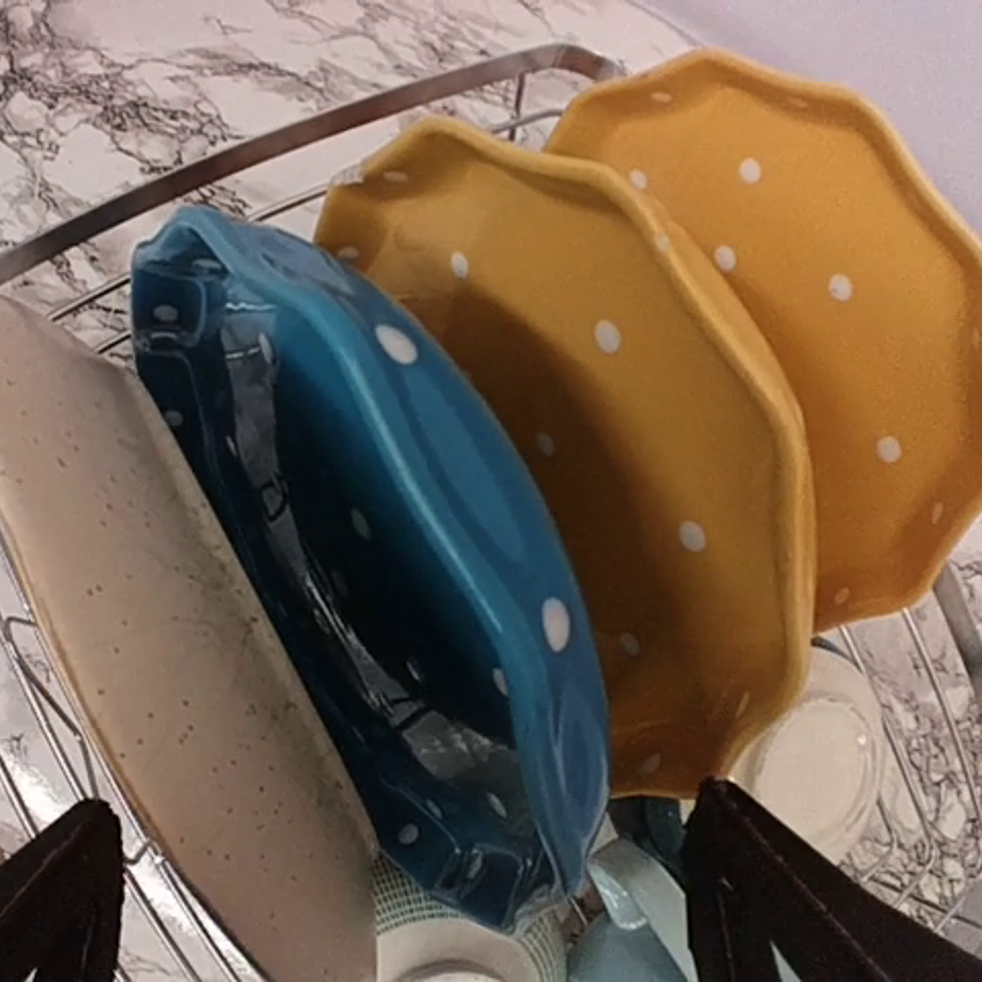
The gap between the jaw tips and the blue plate @ (x=453, y=547) is about 4.4 cm.
The axial distance from the jaws to the yellow dotted plate @ (x=870, y=291) is 10.6 cm.
Viewed through the wrist-mounted camera, the dish rack @ (x=174, y=925) is displaced vertically from the gripper's boresight by 18.2 cm down.
For the arm to point straight at the yellow dotted plate @ (x=870, y=291), its up/down shift in the gripper's own frame is 6.6 cm up.
The axial distance from the jaws to the dish rack @ (x=174, y=925) is 7.8 cm.
The side of the gripper that the yellow dotted plate @ (x=870, y=291) is on is the right.
For alignment with the dish rack @ (x=174, y=925), the direction of travel is left.
